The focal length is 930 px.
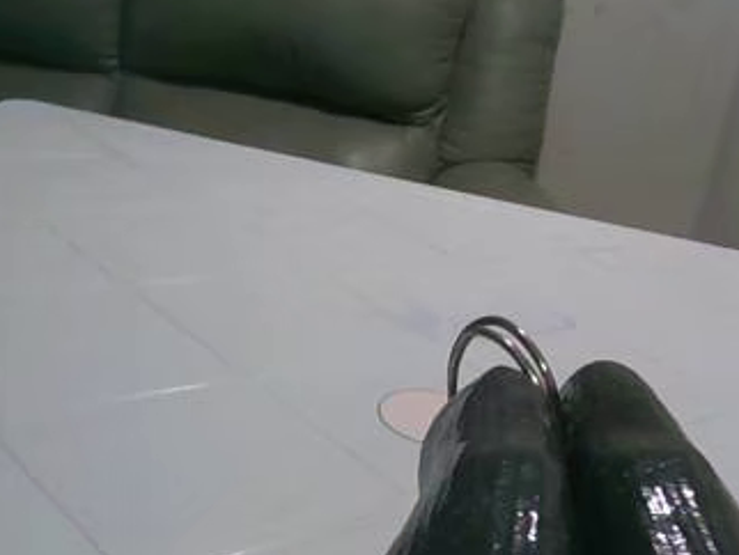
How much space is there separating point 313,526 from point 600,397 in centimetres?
25.8

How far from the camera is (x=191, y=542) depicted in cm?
31.3

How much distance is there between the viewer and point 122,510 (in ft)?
1.065

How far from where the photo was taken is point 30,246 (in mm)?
529

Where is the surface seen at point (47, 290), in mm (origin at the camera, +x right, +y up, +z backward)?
(-159, -7, -482)

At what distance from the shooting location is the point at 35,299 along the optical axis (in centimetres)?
46.9

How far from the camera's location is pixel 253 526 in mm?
326

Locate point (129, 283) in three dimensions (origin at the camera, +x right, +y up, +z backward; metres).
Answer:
(-0.124, -0.004, -0.502)

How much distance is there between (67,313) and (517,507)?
42.3 cm

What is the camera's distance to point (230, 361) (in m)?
0.438

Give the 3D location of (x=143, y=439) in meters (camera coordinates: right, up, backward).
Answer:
(-0.087, -0.063, -0.367)

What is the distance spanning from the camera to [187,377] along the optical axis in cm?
41.9

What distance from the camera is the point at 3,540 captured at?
30.3cm

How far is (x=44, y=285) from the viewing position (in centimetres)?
48.7
